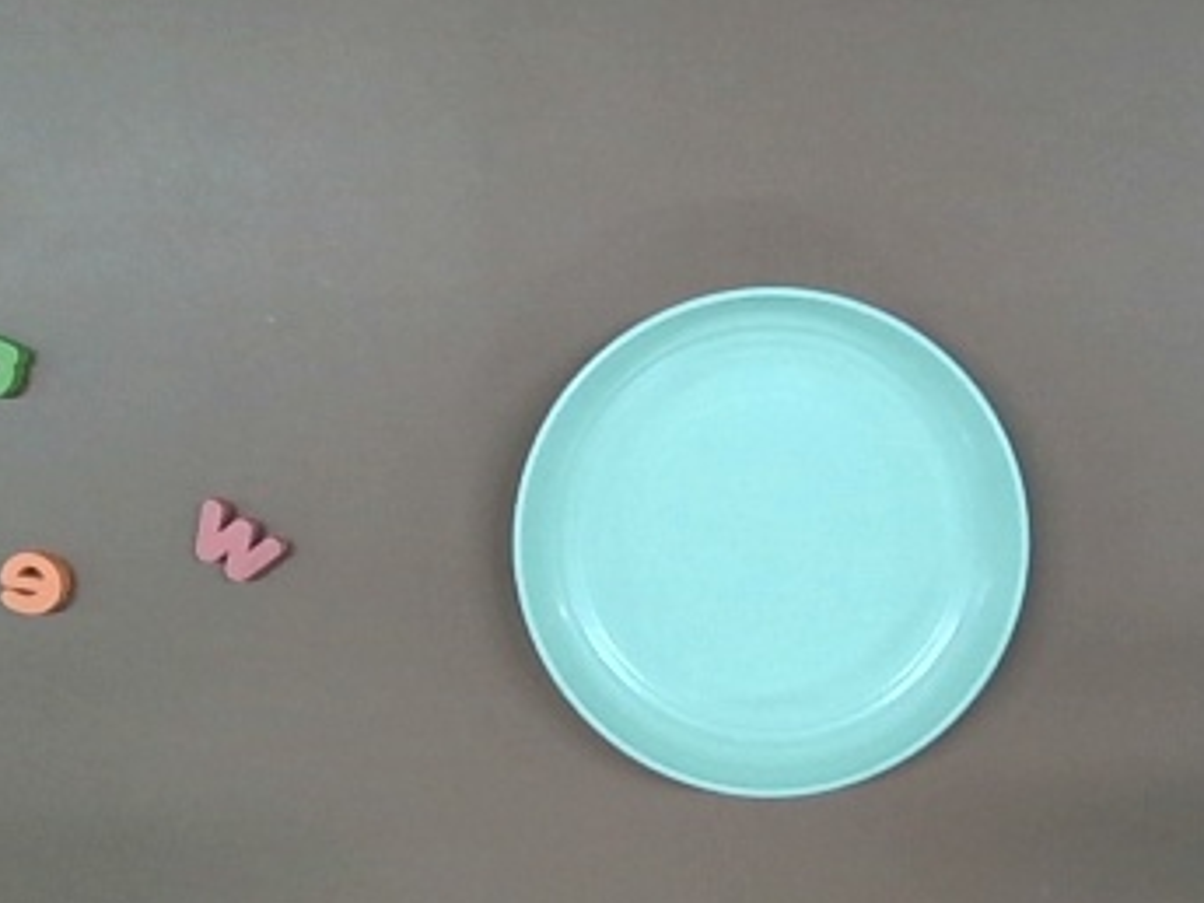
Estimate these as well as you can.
Edge to edge, the green plate spans 20.0 centimetres.
From the lens, the green plate is about 54.4 centimetres away.
